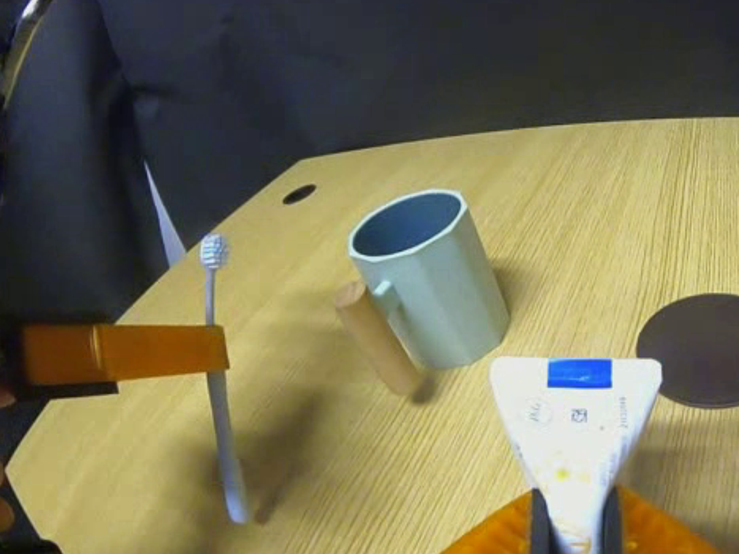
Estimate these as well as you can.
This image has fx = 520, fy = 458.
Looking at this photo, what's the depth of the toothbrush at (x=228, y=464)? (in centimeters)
30 cm
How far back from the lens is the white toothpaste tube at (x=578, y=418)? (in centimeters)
13 cm
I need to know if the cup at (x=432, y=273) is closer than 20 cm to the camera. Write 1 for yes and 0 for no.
0
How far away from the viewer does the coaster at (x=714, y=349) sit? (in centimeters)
24 cm
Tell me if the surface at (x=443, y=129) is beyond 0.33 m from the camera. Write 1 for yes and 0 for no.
1
